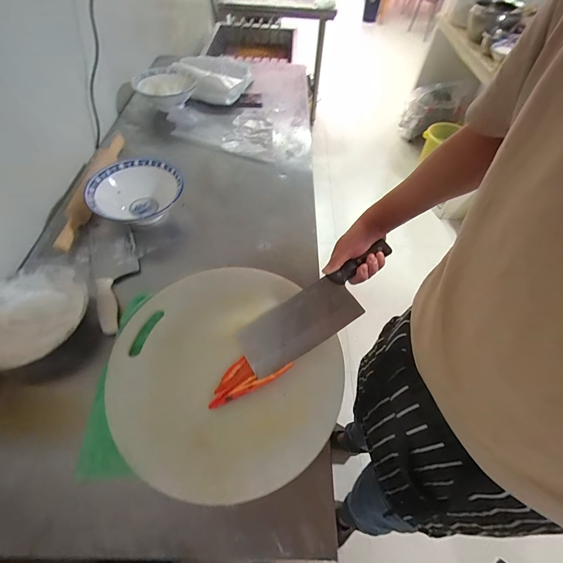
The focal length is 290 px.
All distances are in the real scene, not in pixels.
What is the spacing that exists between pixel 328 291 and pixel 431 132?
7.395ft

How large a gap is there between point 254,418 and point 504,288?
0.350 m

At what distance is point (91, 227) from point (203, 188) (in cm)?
26.5

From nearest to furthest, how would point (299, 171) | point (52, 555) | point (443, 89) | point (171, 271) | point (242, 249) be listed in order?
point (52, 555)
point (171, 271)
point (242, 249)
point (299, 171)
point (443, 89)

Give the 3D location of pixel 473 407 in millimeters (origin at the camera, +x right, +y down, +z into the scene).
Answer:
(184, 121, 281)

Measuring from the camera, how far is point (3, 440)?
428 millimetres

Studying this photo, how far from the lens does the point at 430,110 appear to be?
7.421 ft

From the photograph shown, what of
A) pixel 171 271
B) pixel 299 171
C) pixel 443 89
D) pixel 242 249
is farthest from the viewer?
pixel 443 89

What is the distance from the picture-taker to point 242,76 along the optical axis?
1056mm

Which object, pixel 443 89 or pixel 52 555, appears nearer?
pixel 52 555

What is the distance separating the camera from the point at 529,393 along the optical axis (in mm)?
236

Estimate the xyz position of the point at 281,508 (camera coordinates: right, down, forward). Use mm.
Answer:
(0, 306, 395)

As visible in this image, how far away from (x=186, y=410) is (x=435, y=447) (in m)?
0.338

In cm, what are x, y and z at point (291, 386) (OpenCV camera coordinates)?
(1.5, 16.1, 44.9)

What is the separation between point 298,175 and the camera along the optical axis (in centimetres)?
79.8

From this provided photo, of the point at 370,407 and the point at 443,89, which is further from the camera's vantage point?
the point at 443,89

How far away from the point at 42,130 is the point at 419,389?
1053 mm

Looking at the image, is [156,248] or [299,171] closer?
[156,248]

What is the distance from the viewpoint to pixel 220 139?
88.0 centimetres

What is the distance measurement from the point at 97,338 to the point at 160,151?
538 mm

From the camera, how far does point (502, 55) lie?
1.518 metres

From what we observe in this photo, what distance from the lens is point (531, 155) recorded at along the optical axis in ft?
0.750

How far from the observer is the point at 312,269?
634 millimetres
